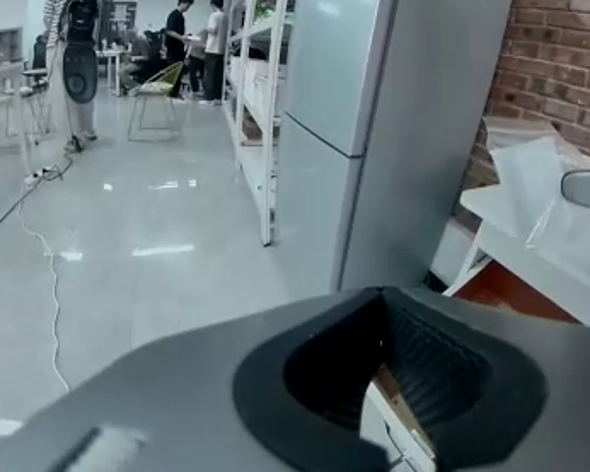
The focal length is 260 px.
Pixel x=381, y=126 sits 0.52 meters from the camera.
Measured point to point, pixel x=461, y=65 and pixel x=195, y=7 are 5.44 meters apart.
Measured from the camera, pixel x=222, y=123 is 3.00 meters away.
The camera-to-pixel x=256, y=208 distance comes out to 1.61 meters.
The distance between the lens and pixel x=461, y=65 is 0.49 meters.
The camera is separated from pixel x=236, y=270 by 1.22 meters.
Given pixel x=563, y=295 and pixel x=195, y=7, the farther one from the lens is pixel x=195, y=7.
